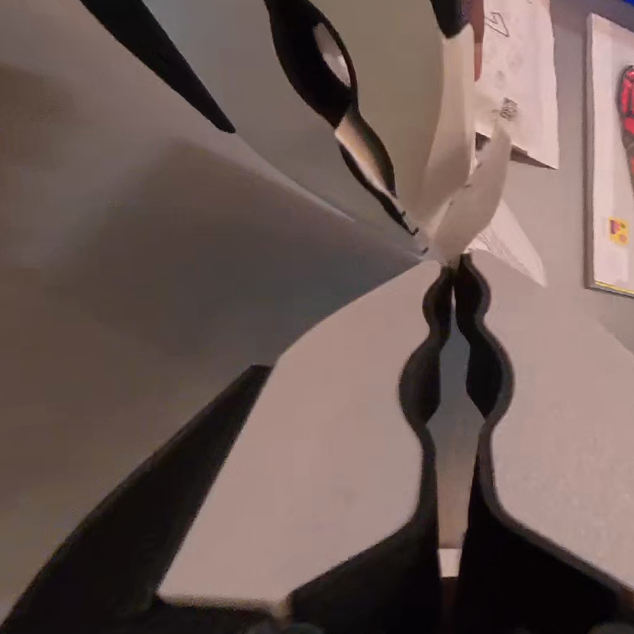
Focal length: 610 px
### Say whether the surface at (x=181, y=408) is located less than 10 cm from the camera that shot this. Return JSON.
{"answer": false}

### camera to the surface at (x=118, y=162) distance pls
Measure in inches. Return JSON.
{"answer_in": 11.4}

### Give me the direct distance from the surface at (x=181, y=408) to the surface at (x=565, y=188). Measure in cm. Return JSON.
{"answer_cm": 25.2}

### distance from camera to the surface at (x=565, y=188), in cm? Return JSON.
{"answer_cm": 35.8}

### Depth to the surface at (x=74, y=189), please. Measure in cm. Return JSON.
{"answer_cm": 28.2}

